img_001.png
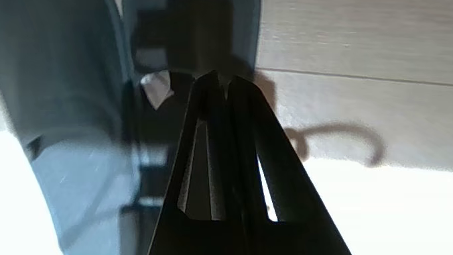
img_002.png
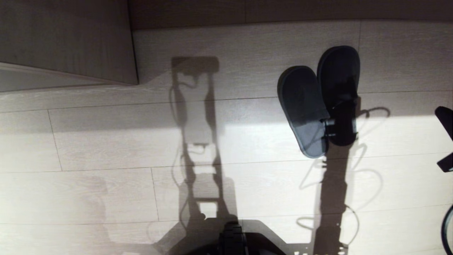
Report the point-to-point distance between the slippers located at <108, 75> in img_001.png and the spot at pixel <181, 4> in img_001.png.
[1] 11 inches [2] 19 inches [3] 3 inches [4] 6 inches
3
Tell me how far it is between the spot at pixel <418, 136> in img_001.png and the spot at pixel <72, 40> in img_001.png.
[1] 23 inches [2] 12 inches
2
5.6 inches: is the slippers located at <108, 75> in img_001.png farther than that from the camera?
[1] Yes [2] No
1
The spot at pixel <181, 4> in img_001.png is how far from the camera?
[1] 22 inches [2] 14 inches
2
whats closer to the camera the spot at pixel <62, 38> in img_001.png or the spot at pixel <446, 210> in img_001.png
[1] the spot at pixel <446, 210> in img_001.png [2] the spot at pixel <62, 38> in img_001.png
2
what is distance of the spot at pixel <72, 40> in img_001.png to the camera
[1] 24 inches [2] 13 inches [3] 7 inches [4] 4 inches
2
